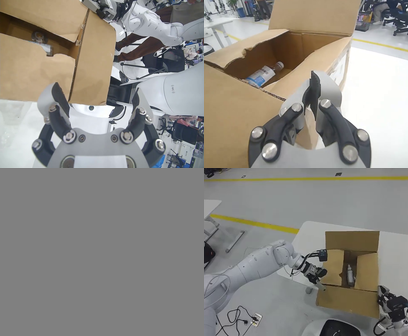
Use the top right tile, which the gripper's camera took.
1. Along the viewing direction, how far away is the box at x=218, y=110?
Its depth is about 5.2 inches.
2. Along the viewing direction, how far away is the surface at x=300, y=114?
Its depth is about 3.3 inches.
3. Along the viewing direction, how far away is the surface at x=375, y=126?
Its depth is about 9.7 inches.
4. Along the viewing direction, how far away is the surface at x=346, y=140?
Its depth is about 2.5 inches.
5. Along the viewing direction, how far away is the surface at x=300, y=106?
Its depth is about 3.4 inches.
